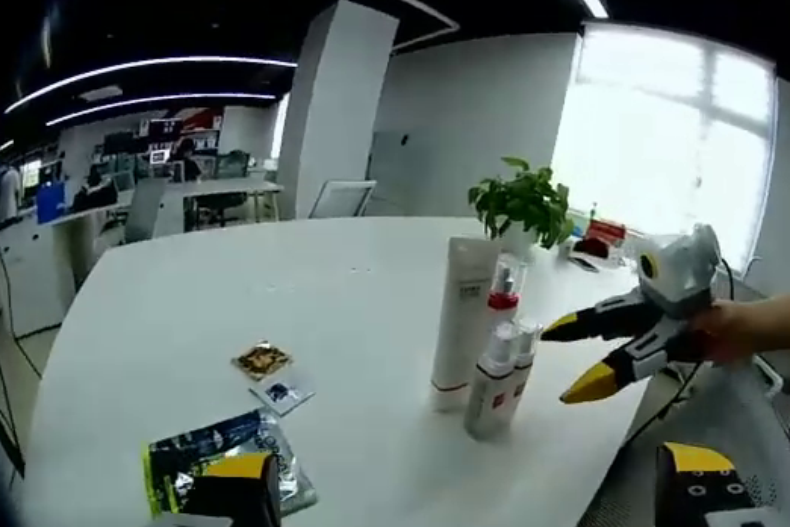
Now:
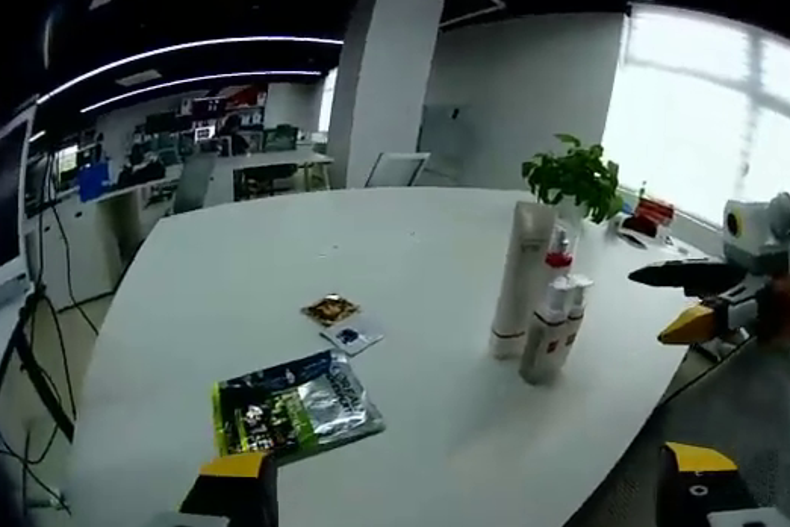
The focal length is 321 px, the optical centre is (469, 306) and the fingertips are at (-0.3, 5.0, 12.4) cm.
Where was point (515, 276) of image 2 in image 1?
[453, 323]
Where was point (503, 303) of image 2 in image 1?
[441, 353]
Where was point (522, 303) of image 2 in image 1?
[463, 352]
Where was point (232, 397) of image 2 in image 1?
[161, 462]
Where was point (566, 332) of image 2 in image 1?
[514, 382]
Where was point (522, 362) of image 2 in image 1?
[467, 415]
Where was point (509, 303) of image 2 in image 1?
[448, 353]
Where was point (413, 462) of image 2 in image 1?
out of view
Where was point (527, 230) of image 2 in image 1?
[465, 271]
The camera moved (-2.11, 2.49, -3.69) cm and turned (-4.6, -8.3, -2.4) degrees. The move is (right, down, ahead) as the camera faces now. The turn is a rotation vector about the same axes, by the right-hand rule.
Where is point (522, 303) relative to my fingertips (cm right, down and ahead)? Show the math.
Same point in image 1: (463, 352)
Lens distortion: small
With the camera's turn undone = (463, 352) rotated by (4.6, 8.3, 2.4) degrees = (508, 327)
Shift in y = 327 - 303 = 24 px
Pixels from centre = 327 - 306 = 21 px
Depth = (focal length * move down - pixels from centre * move ahead) / shift = (321 * 2.49 - 21 * (-3.69)) / 24 = (799.29 - (-77.49)) / 24 = 876.78 / 24 = 36.5 cm
Right of the camera ≈ 6.2 cm
Down from the camera ≈ -0.3 cm
From the fingertips = (right, down, depth) - fingertips = (6.2, -0.3, 36.5) - (-0.3, 5.0, 12.4) = (6.5, -5.3, 24.1) cm
Would the fingertips close on that exact spot? no
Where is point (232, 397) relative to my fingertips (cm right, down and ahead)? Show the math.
Same point in image 1: (161, 462)
Lens distortion: too large to triangulate
Depth ≈ 24.7 cm
Right of the camera ≈ -23.7 cm
Down from the camera ≈ 9.1 cm
From the fingertips = (right, down, depth) - fingertips = (-23.7, 9.1, 24.7) - (-0.3, 5.0, 12.4) = (-23.4, 4.1, 12.3) cm
Would the fingertips close on that exact spot? no
